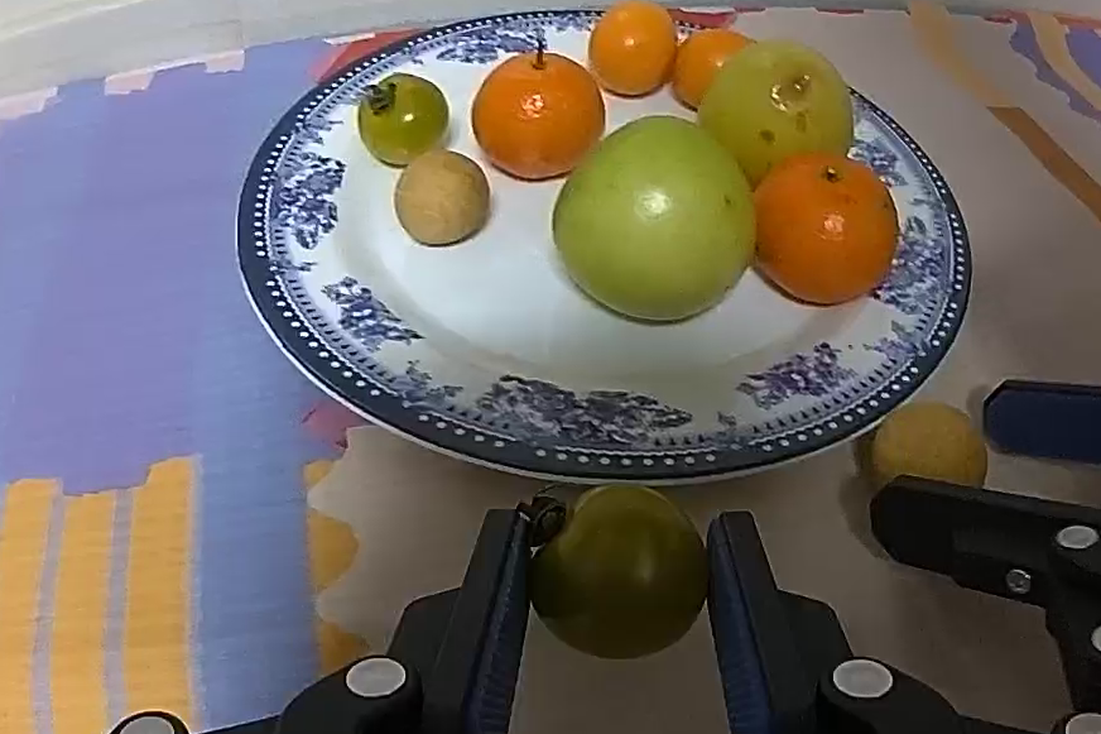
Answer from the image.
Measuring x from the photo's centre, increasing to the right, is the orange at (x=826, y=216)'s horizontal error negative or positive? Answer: Positive
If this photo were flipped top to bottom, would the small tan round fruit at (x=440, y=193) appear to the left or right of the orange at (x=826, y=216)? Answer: Left
